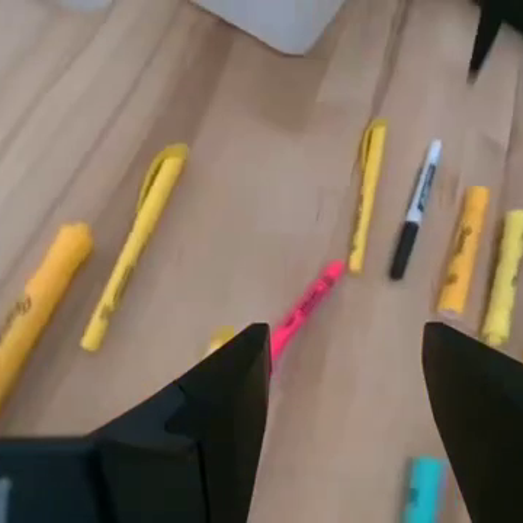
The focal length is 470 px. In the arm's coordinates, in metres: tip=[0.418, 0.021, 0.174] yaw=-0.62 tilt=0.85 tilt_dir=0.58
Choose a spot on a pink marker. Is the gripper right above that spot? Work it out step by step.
Pink marker: pixel (318, 291)
Spot straight below the gripper: (203, 423)
Error right in the picture ≈ 0.064 m
Error up in the picture ≈ 0.083 m
Picture right, in the arm's axes = (cos(yaw), sin(yaw)) = (cos(-0.62), sin(-0.62)) = (0.814, -0.581)
Picture up, in the arm's axes = (-sin(yaw), cos(yaw)) = (0.581, 0.814)
Move = error right · picture right + error up · picture up = 0.064 · (0.814, -0.581) + 0.083 · (0.581, 0.814) = (0.100, 0.030) m
New position = tip + move = (0.418, 0.021) + (0.100, 0.030) = (0.518, 0.051) m
Distance to move = √(0.100² + 0.030²) = 0.104 m
Lined up (within 0.02 m)? 0.104 ≥ 0.02, so no
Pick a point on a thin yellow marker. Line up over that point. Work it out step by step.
Thin yellow marker: pixel (163, 173)
Spot straight below the gripper: (203, 423)
Error right in the picture ≈ -0.041 m
Error up in the picture ≈ 0.140 m
Picture right, in the arm's axes = (cos(yaw), sin(yaw)) = (cos(-0.62), sin(-0.62)) = (0.814, -0.581)
Picture up, in the arm's axes = (-sin(yaw), cos(yaw)) = (0.581, 0.814)
Move = error right · picture right + error up · picture up = -0.041 · (0.814, -0.581) + 0.140 · (0.581, 0.814) = (0.048, 0.138) m
New position = tip + move = (0.418, 0.021) + (0.048, 0.138) = (0.466, 0.159) m
Distance to move = √(0.048² + 0.138²) = 0.146 m
Lined up before moving (within 0.02 m)? 0.146 ≥ 0.02, so no
